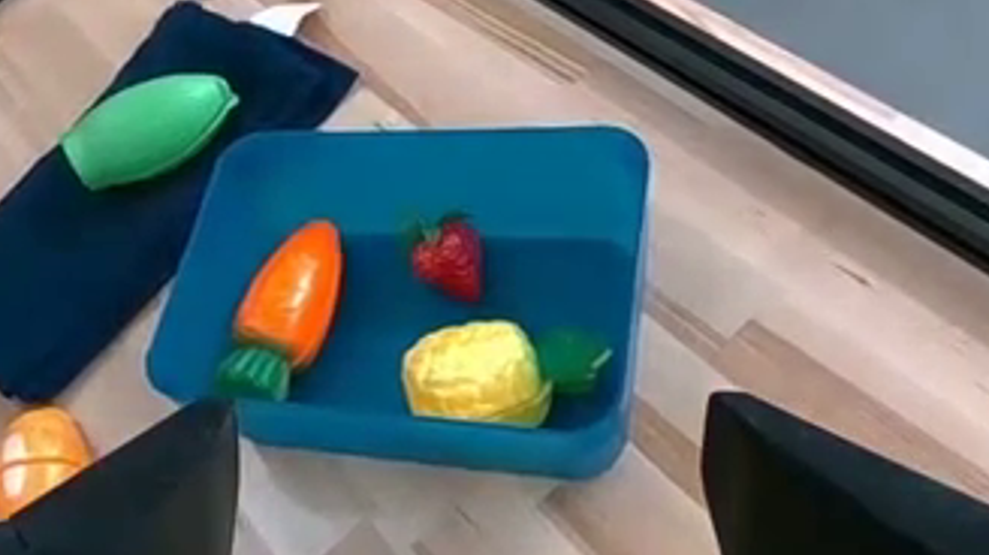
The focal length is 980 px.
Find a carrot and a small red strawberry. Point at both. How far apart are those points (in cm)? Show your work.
Carrot: at (287, 309), depth ≈ 41.7 cm
Small red strawberry: at (447, 254), depth ≈ 41.4 cm
Gap in the image plane ≈ 7.1 cm
Depth gap = 41.7 - 41.4 = 0.3 cm
Straight-line distance = √(gap in the image plane² + depth gap²) = √(7.1² + 0.3²) = 7.1 cm
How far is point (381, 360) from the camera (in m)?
0.43
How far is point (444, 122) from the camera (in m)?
0.49
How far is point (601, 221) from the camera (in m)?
0.42
